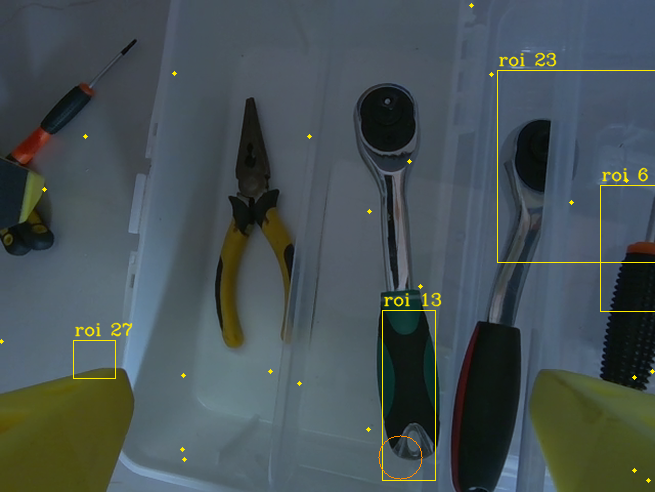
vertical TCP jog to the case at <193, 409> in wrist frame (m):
down: 0.141
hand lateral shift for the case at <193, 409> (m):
left: 0.089
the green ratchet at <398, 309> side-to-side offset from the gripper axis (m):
right: 0.027
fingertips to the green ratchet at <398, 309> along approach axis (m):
0.065
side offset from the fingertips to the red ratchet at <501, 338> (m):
right: 0.067
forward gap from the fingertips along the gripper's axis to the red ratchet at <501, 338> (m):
0.055
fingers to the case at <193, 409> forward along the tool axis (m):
0.116
